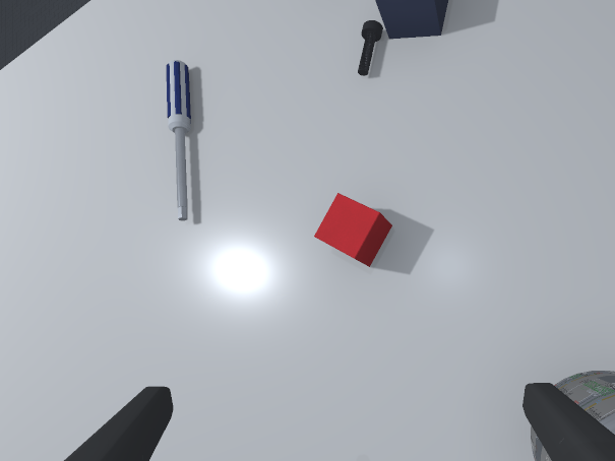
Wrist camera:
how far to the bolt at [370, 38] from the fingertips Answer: 269 millimeters.
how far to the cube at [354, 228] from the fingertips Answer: 146 millimeters.
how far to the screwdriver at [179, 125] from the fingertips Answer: 309 millimeters.
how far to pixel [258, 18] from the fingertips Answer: 355 millimeters.
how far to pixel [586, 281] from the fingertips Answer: 178 millimeters.
